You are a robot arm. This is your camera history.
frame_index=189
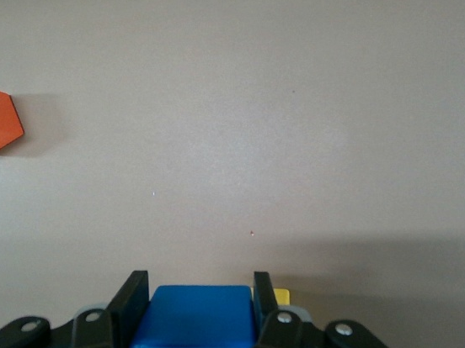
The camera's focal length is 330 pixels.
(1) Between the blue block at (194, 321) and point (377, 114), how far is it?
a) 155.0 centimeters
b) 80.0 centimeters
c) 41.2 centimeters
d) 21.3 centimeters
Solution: d) 21.3 centimeters
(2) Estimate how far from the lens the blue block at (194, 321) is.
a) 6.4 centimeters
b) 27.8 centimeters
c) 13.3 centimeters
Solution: c) 13.3 centimeters
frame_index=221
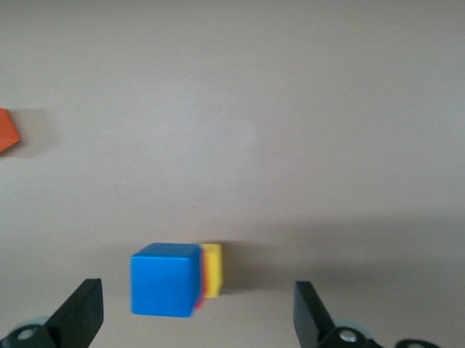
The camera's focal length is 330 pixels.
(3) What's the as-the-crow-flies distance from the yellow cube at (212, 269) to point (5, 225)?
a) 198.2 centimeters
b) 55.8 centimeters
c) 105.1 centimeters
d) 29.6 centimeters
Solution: d) 29.6 centimeters
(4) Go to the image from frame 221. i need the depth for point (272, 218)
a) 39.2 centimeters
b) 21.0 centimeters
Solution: a) 39.2 centimeters
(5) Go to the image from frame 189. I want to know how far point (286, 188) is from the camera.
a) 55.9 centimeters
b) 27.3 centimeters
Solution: b) 27.3 centimeters
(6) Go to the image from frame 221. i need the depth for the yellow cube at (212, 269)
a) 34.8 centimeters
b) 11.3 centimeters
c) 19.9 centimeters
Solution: a) 34.8 centimeters
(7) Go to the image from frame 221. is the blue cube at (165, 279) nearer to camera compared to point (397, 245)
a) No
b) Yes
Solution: b) Yes
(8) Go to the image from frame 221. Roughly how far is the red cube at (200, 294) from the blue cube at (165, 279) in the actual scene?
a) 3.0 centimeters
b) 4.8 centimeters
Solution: b) 4.8 centimeters
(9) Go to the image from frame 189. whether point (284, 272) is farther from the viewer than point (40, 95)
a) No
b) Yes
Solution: a) No
